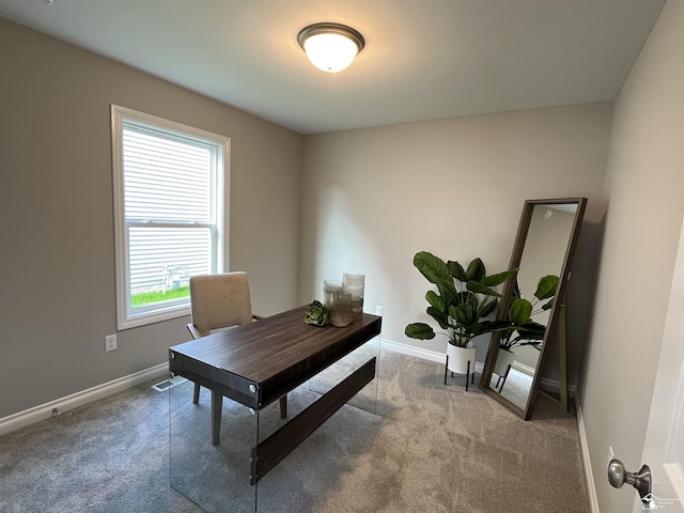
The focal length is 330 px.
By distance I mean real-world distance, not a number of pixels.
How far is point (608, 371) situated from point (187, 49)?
3.09 m

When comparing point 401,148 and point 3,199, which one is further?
point 401,148

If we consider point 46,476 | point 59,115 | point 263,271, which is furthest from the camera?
point 263,271

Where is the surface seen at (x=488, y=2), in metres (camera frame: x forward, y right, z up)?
(1.57, 0.69, 1.20)

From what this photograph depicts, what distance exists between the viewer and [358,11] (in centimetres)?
167

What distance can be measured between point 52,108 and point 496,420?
3.68 meters

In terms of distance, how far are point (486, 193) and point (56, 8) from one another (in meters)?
3.28

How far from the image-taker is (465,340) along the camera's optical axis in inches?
117

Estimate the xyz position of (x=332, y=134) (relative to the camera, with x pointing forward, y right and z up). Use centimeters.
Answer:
(396, -11, 146)

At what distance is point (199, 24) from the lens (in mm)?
1853

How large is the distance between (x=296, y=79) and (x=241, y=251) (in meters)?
1.78

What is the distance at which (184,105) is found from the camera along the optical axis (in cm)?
284

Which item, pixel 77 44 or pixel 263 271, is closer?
pixel 77 44

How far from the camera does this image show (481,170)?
314 centimetres

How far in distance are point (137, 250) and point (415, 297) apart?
8.64 ft

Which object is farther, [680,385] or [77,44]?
[77,44]

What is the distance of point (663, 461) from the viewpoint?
64 cm

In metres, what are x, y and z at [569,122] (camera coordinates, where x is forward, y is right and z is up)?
(2.75, 1.88, 1.11)

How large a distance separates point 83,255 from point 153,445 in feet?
4.47

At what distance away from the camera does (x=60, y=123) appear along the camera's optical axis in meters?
2.16

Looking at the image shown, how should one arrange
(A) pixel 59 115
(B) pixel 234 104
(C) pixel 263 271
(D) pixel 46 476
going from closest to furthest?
1. (D) pixel 46 476
2. (A) pixel 59 115
3. (B) pixel 234 104
4. (C) pixel 263 271

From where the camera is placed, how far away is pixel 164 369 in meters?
2.89

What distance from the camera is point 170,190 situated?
114 inches
